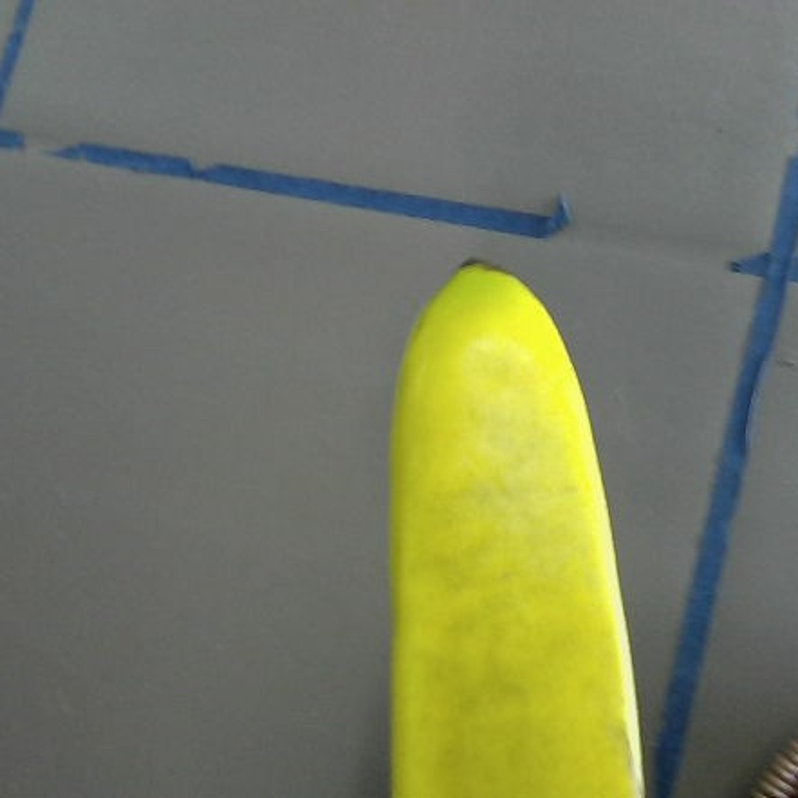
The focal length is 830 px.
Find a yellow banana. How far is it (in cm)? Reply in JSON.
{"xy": [515, 714], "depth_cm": 12.4}
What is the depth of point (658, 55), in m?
0.35
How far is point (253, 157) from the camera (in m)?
0.40
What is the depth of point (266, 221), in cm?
39.0
